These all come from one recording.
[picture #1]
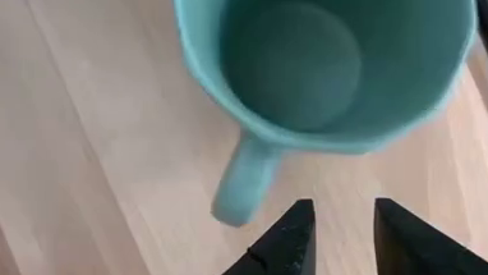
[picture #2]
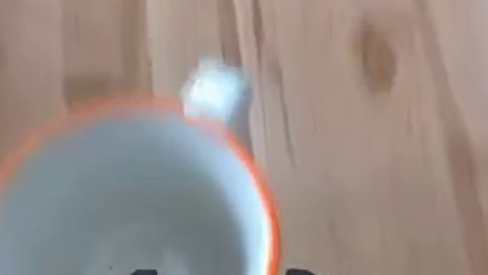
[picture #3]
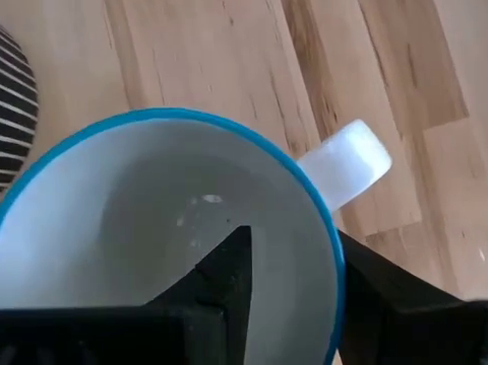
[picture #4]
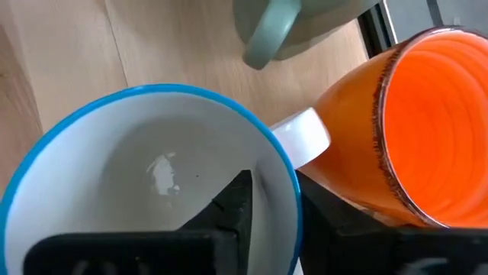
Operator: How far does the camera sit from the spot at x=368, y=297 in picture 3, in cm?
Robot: 6.7 centimeters
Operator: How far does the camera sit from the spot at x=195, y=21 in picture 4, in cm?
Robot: 18.5 centimeters
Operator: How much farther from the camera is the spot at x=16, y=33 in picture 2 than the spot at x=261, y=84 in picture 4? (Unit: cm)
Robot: 11.3 centimeters
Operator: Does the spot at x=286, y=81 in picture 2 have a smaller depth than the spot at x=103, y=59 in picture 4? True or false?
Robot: false
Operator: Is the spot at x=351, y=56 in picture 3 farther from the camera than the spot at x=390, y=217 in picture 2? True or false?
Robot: false
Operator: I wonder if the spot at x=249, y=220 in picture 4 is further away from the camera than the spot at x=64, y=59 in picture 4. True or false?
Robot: false
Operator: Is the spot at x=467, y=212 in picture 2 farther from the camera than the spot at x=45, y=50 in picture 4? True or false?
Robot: true
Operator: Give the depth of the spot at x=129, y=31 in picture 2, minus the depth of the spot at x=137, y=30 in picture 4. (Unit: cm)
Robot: 13.3 centimeters
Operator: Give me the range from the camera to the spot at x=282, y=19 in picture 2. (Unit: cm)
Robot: 31.6 centimeters
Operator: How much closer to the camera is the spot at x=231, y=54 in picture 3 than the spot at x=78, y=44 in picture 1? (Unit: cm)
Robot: 2.9 centimeters
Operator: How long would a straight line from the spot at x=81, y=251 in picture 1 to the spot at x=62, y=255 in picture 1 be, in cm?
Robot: 1.0 centimeters
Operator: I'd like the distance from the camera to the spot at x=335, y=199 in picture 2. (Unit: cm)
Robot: 28.1 centimeters
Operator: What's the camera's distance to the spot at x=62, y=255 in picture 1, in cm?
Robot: 25.6 centimeters
